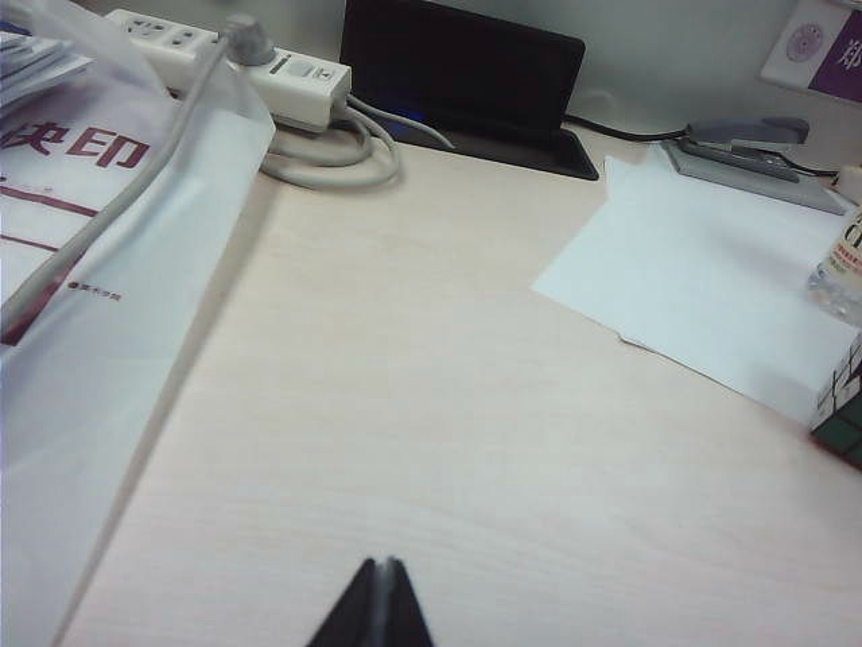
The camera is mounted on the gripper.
How far away along the pointing direction is the paper located at (x=690, y=266) from the gripper fingertips? Give it in inches. Round it.
14
Left of the end effector or right of it, where's the paper located at (x=690, y=266)?
right
